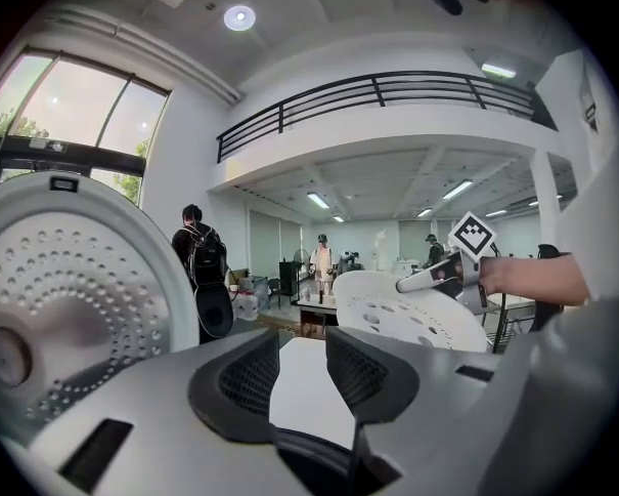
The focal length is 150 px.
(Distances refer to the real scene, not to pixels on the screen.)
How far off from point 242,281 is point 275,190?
224.4 centimetres

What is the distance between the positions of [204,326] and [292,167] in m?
2.614

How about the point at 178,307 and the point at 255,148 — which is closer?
the point at 178,307

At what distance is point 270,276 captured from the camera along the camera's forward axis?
4407mm

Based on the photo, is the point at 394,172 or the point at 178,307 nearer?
the point at 178,307

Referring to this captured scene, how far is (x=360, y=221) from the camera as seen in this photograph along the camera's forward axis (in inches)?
218.39

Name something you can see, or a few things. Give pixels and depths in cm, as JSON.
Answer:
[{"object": "tray", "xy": [408, 314], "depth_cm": 22.2}]

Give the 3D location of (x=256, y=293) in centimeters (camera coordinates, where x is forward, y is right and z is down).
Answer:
(307.3, -112.2, 96.7)

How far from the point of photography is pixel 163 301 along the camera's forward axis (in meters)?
0.122

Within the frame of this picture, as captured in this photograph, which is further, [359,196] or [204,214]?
[359,196]

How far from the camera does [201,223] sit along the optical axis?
1.253 m

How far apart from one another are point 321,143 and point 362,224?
423.6cm

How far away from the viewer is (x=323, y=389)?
0.353 m

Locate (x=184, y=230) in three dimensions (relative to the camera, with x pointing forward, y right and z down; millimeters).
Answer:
(1107, -1082, -164)

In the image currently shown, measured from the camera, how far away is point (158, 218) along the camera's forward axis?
69.39 inches

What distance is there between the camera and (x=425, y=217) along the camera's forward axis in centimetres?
477.4

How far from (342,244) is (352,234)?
538mm

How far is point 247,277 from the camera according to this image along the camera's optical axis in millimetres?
3416
